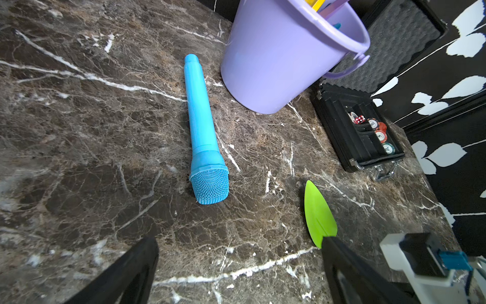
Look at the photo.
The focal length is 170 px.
Pointing the fingers straight at the light-blue cylinder calls for a shift of 50 mm left and 11 mm up.
In the pointing direction, the distance still to close between the jaws and the light-blue cylinder is 155 mm.
